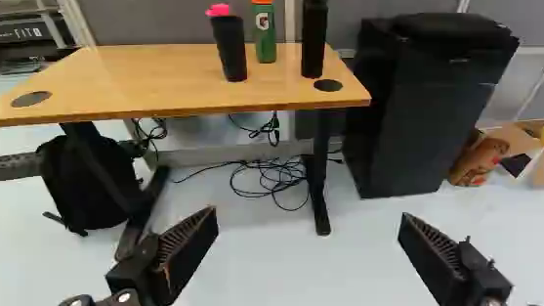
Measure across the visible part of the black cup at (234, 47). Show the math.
Physical size ≈ 7.5 cm
Endpoints: (218, 50), (244, 46)
Apparent size = sqrt((244 - 218)^2 + (50 - 46)^2) = 26 px
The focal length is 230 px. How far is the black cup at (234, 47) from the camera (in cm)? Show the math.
Depth = focal length * physical size / apparent size = 230 * 7.5 / 26 = 66.3 cm
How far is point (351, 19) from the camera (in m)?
1.108
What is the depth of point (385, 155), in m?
1.085
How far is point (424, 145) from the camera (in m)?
1.075
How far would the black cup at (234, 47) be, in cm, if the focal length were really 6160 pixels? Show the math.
Depth = focal length * physical size / apparent size = 6160 * 7.5 / 26 = 1776.9 cm
